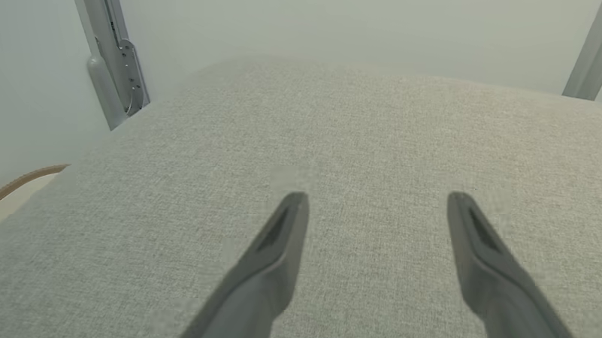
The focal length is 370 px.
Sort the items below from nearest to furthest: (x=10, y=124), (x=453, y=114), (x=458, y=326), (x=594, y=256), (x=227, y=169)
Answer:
(x=458, y=326) < (x=594, y=256) < (x=227, y=169) < (x=453, y=114) < (x=10, y=124)

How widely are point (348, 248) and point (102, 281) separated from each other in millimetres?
143

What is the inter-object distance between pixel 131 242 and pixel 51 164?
57.8cm

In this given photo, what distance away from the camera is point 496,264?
0.07 m

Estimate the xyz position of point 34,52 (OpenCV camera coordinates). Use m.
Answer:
(-0.426, -0.187, 0.663)

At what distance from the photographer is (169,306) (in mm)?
210

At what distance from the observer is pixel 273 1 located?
770 millimetres

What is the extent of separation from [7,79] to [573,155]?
0.76 m

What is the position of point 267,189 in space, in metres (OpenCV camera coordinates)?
(-0.023, 0.015, 0.276)

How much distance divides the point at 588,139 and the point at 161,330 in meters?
0.39

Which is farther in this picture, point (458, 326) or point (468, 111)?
point (468, 111)

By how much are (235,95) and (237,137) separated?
0.300ft

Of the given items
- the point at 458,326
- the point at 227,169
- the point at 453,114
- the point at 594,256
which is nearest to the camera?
the point at 458,326

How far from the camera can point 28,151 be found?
66.8cm

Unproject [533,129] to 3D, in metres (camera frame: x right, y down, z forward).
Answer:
(0.233, -0.041, 0.336)

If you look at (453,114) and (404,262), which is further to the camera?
(453,114)

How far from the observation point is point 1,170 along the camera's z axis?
0.62 m

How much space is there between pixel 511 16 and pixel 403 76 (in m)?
0.37

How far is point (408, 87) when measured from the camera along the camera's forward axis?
1.390 ft

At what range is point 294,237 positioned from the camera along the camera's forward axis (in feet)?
0.30

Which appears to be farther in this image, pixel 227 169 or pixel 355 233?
pixel 227 169

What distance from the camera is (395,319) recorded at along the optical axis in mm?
193

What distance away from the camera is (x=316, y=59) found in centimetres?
80.9
